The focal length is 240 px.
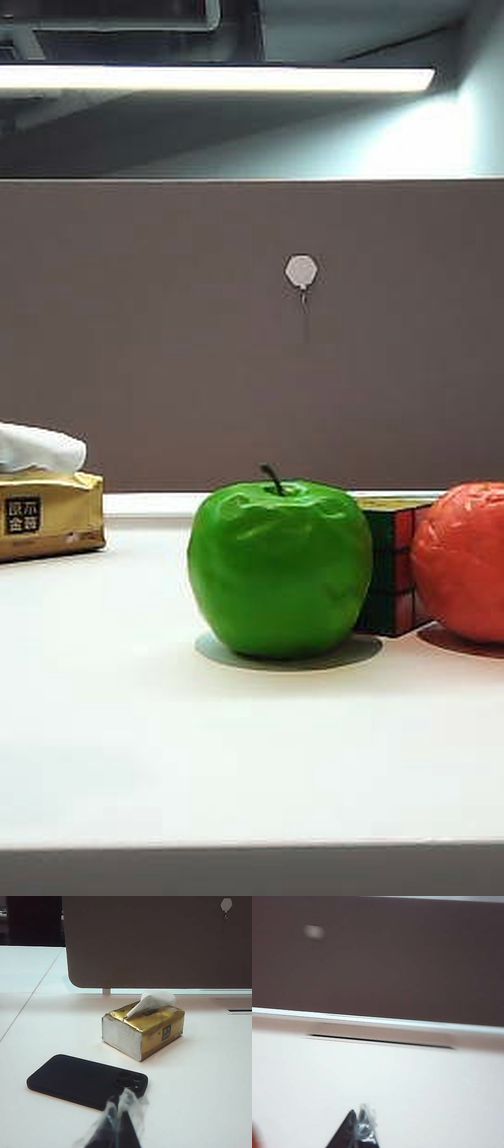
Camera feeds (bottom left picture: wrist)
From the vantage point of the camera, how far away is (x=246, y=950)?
2.211 feet

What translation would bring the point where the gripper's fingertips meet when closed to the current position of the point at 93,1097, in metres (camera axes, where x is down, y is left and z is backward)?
(0.061, 0.039, -0.224)

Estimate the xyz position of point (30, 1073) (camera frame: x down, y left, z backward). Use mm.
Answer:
(79, 147, -378)

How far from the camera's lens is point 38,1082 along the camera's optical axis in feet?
1.130

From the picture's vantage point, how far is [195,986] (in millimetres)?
711

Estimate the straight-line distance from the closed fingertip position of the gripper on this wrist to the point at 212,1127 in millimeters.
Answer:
241

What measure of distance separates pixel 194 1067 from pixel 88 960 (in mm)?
406

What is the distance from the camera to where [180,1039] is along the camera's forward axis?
47.9 centimetres

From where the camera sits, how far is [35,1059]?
16.06 inches

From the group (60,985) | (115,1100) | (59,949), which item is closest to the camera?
(115,1100)

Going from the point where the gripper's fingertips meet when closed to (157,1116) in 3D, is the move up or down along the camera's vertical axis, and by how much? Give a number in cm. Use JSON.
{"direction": "down", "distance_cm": 8.3}

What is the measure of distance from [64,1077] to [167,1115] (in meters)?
0.155

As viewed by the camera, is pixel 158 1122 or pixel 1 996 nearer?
pixel 158 1122

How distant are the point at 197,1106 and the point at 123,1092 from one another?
0.102 metres

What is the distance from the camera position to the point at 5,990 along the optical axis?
0.699 meters

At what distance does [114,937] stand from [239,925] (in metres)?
0.343

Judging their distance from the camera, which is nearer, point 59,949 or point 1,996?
point 1,996

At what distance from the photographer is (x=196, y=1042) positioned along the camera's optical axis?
47.2 centimetres

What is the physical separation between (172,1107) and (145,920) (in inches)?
18.69

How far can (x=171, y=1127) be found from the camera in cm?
28.9

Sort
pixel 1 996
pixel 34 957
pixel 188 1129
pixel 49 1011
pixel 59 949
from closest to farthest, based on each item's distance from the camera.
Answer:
pixel 188 1129 → pixel 49 1011 → pixel 1 996 → pixel 34 957 → pixel 59 949

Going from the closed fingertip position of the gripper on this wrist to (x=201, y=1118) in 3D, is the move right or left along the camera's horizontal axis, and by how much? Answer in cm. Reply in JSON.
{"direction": "right", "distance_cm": 10.0}

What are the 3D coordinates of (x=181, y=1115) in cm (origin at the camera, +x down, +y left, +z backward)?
(12.1, -7.1, -30.4)

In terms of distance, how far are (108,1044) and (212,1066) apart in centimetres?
19.3

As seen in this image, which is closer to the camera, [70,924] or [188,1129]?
[188,1129]

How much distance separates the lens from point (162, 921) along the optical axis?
0.614 meters

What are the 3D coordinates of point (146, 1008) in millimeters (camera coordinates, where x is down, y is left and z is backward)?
(-25, -39, -441)
